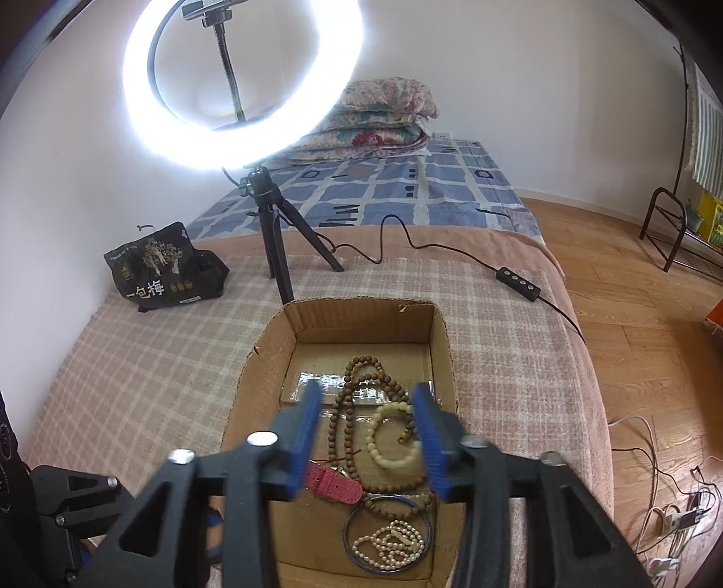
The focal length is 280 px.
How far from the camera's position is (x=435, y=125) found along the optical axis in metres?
1.19

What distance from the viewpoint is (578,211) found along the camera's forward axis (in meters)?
1.20

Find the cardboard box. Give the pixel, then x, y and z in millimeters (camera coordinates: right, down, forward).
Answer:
[361,316], at (-2, 3, 292)

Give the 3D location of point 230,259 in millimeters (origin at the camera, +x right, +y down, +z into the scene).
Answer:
(-265, -110, 506)

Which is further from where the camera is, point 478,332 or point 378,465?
point 478,332

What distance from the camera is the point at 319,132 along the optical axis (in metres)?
0.91

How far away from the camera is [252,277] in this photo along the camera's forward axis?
1.471 ft

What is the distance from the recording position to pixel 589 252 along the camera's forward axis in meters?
0.93

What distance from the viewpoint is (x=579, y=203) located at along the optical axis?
1.22 m

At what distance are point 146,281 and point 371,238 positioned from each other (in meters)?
0.42

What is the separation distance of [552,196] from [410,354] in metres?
1.63

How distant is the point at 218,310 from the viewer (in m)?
0.40

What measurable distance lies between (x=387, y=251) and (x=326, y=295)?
130mm

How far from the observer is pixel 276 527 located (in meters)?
0.18

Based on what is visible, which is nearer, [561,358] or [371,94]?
[561,358]

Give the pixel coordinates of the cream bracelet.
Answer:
[390,436]

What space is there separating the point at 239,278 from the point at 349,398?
0.32m

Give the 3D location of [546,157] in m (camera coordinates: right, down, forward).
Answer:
(1.019, -0.873, 1.121)

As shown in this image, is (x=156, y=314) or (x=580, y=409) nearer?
(x=580, y=409)
